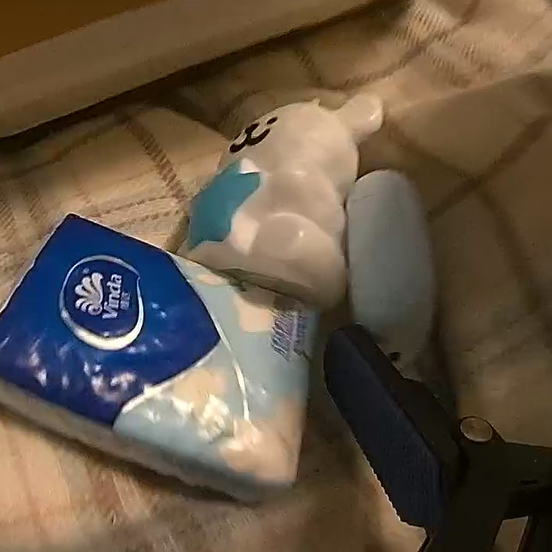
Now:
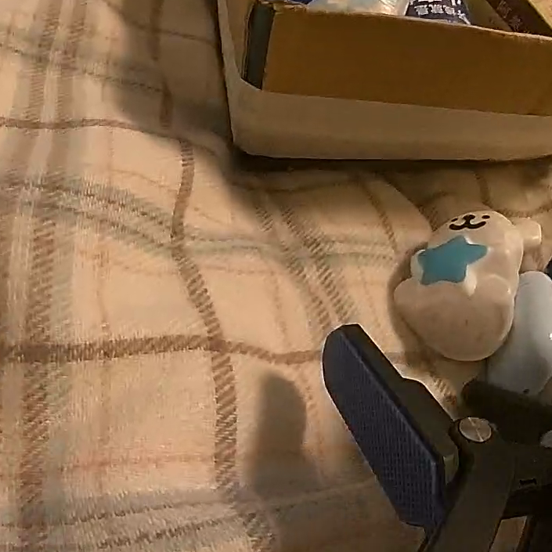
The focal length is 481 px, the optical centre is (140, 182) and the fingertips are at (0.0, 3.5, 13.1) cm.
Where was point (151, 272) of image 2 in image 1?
out of view
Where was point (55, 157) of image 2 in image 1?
out of view
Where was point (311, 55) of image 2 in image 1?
out of view
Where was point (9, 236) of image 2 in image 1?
out of view
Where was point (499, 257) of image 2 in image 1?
[283, 184]
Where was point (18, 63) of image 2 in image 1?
out of view
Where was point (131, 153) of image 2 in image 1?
out of view
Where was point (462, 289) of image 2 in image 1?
[234, 248]
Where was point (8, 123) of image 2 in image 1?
out of view
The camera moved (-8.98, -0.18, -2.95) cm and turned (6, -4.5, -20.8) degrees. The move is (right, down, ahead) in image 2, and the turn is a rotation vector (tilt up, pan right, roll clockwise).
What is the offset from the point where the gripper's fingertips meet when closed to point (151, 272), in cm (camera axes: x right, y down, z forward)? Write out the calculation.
Match in image 1: out of view, so can't triangulate
Estimated depth ≈ 13.3 cm
Right of the camera = (x - centre x) * depth / focal length = (151 - 140) * 13.3 / 481 = 0.3 cm
Down from the camera = (y - centre y) * depth / focal length = (272 - 182) * 13.3 / 481 = 2.5 cm
Offset = (right, down, depth) - fingertips = (0.3, 2.5, 13.3) - (0.0, 3.5, 13.1) = (0.3, -1.0, 0.2) cm
Is that point where the fingertips would close? yes
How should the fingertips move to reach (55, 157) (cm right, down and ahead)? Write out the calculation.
Match in image 1: out of view, so can't triangulate
Estimated depth ≈ 15.4 cm
Right of the camera = (x - centre x) * depth / focal length = (55 - 140) * 15.4 / 481 = -2.7 cm
Down from the camera = (y - centre y) * depth / focal length = (157 - 182) * 15.4 / 481 = -0.8 cm
Offset = (right, down, depth) - fingertips = (-2.7, -0.8, 15.4) - (0.0, 3.5, 13.1) = (-2.7, -4.3, 2.3) cm
Is that point where the fingertips would close? no
